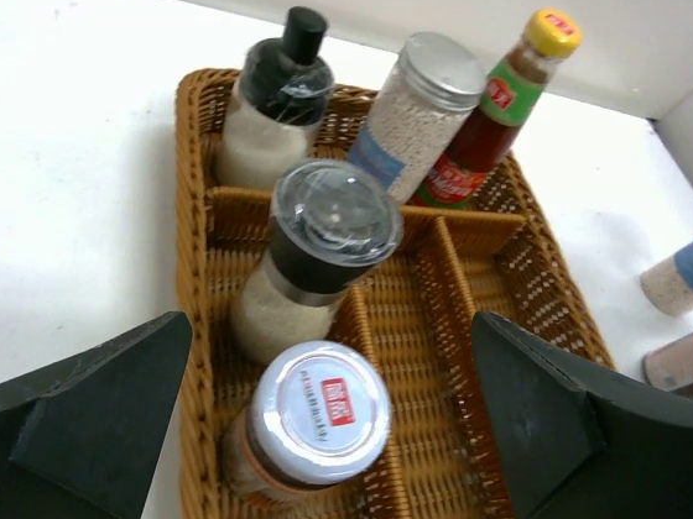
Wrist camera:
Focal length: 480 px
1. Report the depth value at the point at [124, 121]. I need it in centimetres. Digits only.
38.6
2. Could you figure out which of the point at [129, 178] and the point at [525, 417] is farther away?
point at [129, 178]
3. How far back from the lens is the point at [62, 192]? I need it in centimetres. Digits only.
33.3
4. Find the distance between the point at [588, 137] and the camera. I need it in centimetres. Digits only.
65.3
